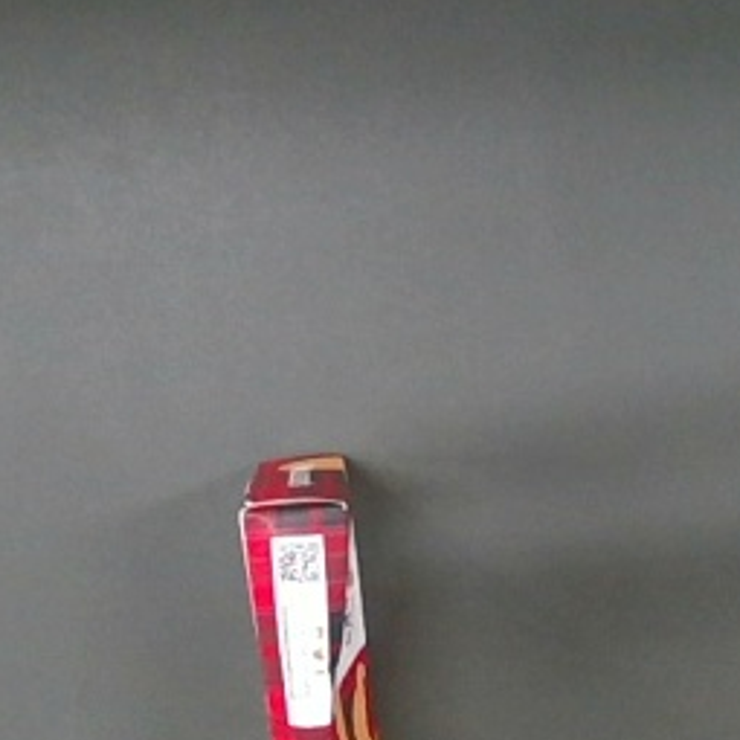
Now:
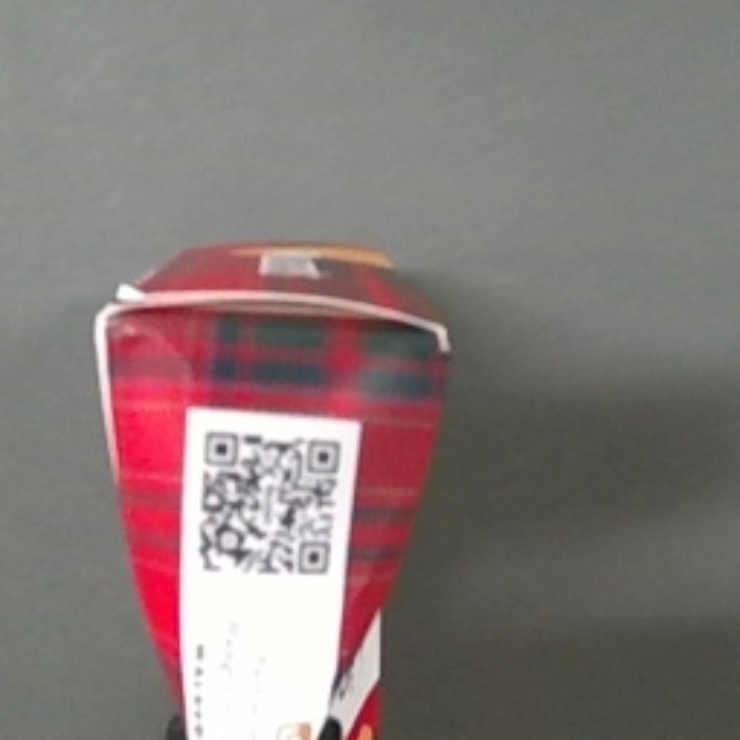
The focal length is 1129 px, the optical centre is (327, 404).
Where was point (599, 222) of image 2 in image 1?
[504, 368]
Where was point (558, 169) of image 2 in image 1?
[482, 343]
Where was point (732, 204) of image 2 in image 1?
[570, 357]
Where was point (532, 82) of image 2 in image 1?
[467, 301]
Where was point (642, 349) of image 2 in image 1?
[529, 431]
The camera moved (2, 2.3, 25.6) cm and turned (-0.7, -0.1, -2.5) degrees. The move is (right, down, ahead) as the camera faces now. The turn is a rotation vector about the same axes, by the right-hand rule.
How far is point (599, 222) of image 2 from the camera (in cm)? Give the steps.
In image 1: (504, 368)
Lens distortion: small
Without the rotation = (504, 368) rotated by (0.7, 0.1, 2.5) degrees = (508, 362)
Disparity in y = 362 - 222 = 140 px
Pixels from centre = 362 - 404 = -42 px
Depth = (focal length * move down - pixels from centre * move ahead) / disparity = (1129 * 2.3 - (-42) * 25.6) / 140 = (2596.7 - (-1075.2)) / 140 = 3671.9 / 140 = 26.2 cm
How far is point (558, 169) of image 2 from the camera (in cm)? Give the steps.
In image 1: (482, 343)
Lens distortion: small
Without the rotation = (482, 343) rotated by (0.7, 0.1, 2.5) degrees = (487, 336)
Disparity in y = 336 - 169 = 167 px
Pixels from centre = 336 - 404 = -68 px
Depth = (focal length * move down - pixels from centre * move ahead) / disparity = (1129 * 2.3 - (-68) * 25.6) / 167 = (2596.7 - (-1740.8)) / 167 = 4337.5 / 167 = 26.0 cm
